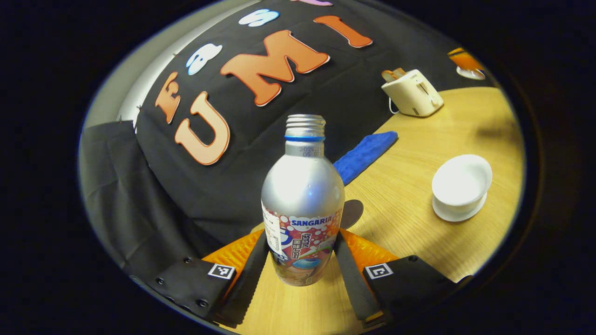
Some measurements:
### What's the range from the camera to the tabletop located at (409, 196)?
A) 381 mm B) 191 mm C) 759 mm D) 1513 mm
B)

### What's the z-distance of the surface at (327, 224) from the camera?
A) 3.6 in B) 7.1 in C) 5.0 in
A)

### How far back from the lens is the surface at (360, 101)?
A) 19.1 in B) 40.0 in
A)

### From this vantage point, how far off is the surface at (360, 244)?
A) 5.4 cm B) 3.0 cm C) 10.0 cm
C)

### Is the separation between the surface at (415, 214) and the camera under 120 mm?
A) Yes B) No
B)

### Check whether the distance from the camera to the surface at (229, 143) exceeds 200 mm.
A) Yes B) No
A)

